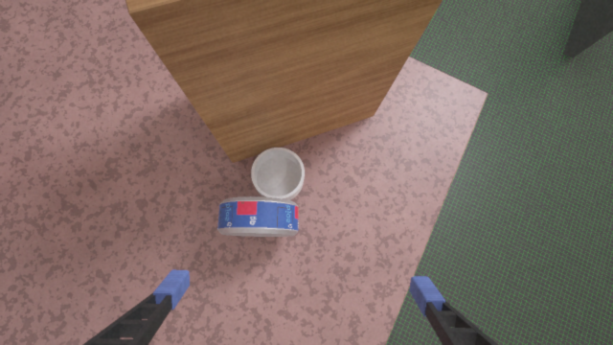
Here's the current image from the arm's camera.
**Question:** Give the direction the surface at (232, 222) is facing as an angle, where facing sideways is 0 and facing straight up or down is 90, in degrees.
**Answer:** 59

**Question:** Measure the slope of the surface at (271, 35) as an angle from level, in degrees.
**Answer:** 90

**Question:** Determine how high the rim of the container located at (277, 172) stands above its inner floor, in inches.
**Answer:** 1.1

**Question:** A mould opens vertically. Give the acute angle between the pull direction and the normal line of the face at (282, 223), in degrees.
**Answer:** 39

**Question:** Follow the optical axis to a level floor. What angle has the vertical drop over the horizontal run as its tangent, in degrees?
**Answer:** 76

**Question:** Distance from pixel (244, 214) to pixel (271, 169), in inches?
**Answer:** 4.2

